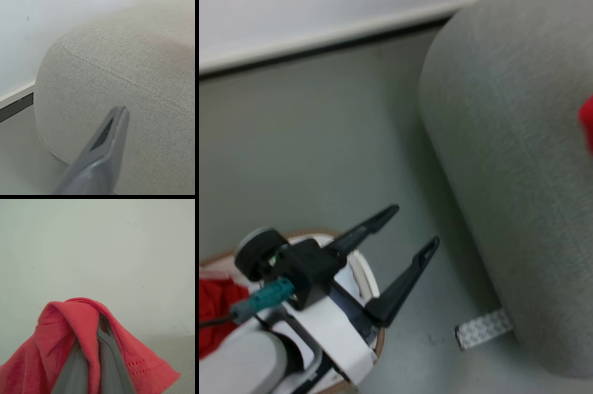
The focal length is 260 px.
camera distance the point at 181,35 minus the point at 156,77: 2.8in
camera distance the point at 136,8 minus the point at 86,182: 19.9in
camera distance the point at 71,100 minus the point at 183,96: 3.7in
range to the point at 120,70: 16.6in
line length the point at 181,35 to the point at 136,8: 6.2in
